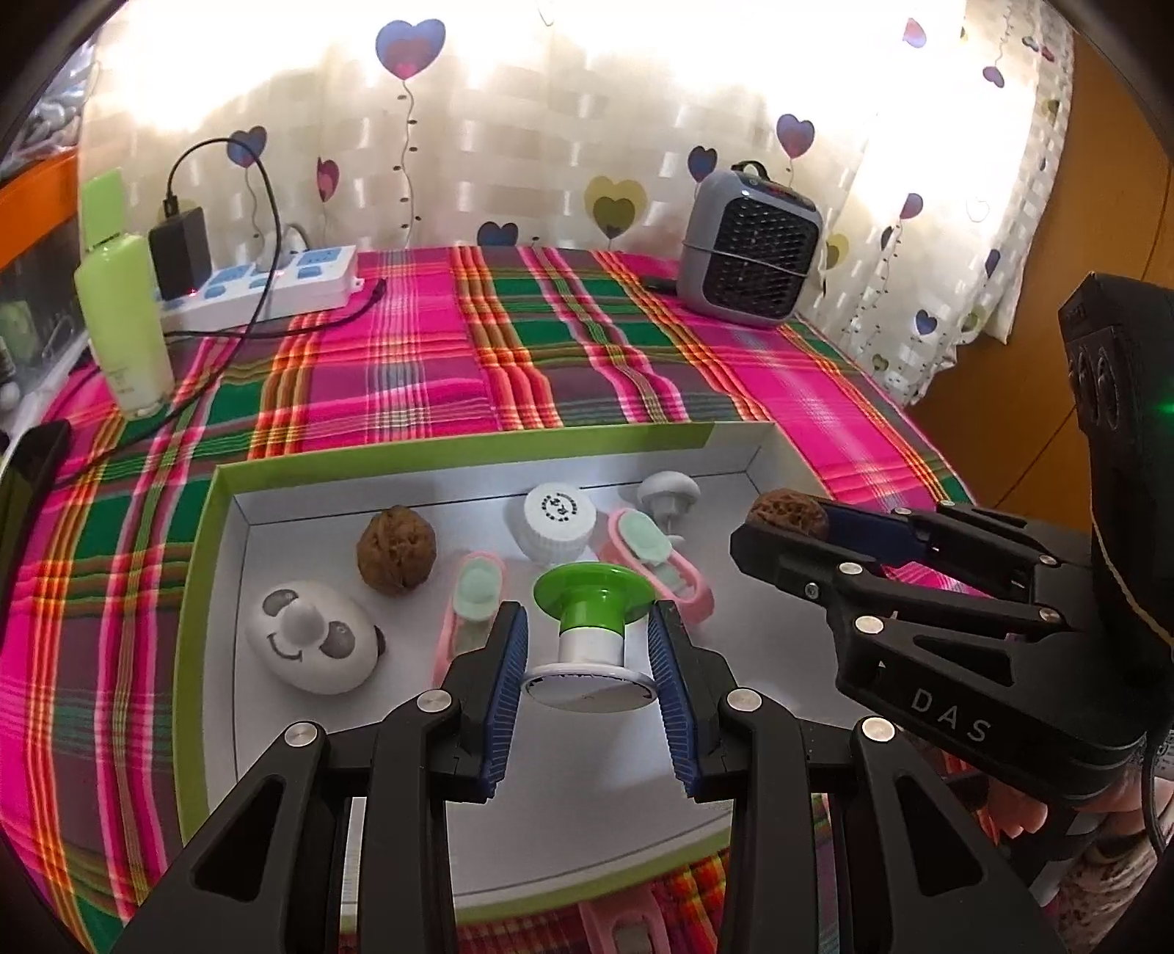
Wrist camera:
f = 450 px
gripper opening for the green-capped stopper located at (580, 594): 16mm
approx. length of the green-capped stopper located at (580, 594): 32mm
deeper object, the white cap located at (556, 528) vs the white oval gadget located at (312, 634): the white cap
